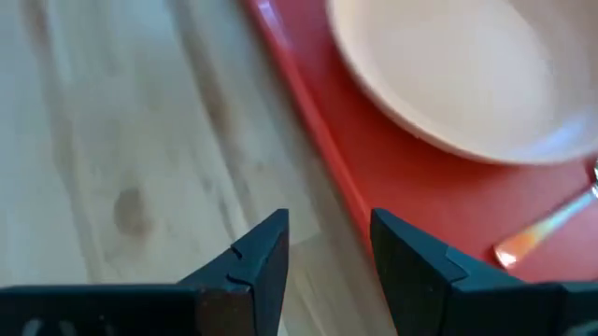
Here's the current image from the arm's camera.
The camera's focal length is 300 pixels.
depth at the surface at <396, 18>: 0.269 meters.
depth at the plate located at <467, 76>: 0.255 meters.
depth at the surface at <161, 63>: 0.230 meters.
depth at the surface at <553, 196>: 0.229 meters.
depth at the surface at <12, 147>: 0.194 meters.
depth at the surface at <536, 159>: 0.192 meters.
